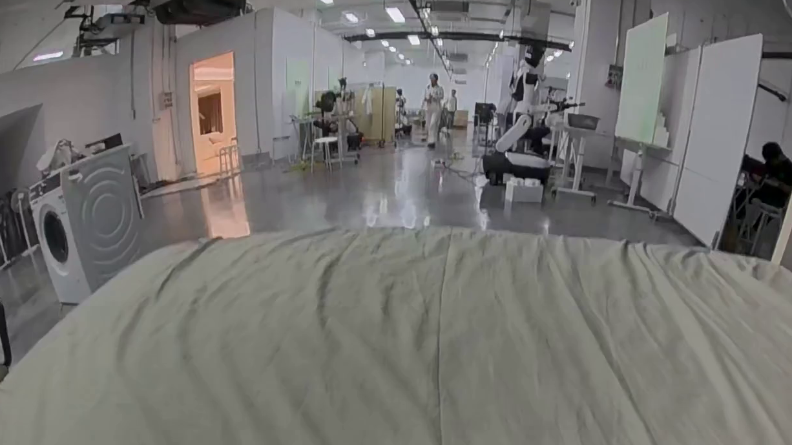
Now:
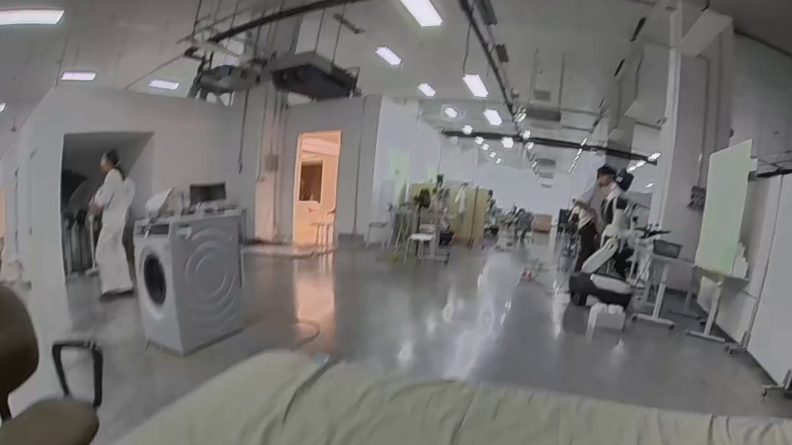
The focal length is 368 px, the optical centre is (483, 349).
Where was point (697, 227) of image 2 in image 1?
[615, 103]
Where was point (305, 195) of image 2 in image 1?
[206, 128]
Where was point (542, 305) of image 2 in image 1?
[457, 187]
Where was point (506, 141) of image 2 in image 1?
[413, 38]
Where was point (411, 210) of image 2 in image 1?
[315, 117]
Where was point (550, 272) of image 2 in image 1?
[466, 160]
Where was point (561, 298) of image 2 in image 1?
[478, 182]
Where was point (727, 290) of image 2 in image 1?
[649, 160]
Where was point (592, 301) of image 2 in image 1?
[507, 178]
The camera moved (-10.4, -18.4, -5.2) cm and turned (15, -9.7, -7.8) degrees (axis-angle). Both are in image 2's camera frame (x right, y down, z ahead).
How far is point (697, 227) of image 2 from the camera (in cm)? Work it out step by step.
In image 1: (615, 103)
Lens distortion: too large to triangulate
Depth: about 476.4 cm
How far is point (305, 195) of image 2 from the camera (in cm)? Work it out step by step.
In image 1: (206, 128)
Lens distortion: too large to triangulate
Depth: about 633.3 cm
